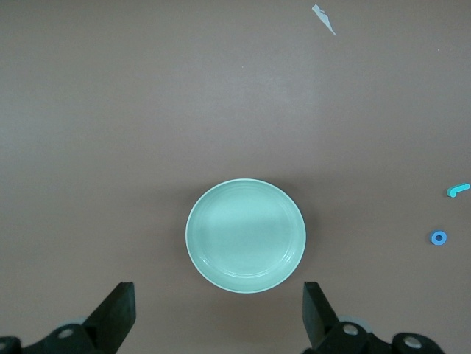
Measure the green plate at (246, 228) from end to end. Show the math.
Actual span ≈ 19.4 cm
Opposite edges: (204, 194), (286, 277)
Span in the image = √((286 - 204)² + (277 - 194)²) = 117 px
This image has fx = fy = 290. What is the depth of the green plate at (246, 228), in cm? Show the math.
Distance = focal length × actual span / span in the image = 290 × 19.4 / 117 = 48.1 cm
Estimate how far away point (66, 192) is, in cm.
49.6
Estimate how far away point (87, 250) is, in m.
0.510
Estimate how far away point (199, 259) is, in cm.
48.5
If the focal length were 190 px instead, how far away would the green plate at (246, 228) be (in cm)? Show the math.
Distance = focal length × actual span / span in the image = 190 × 19.4 / 117 = 31.5 cm
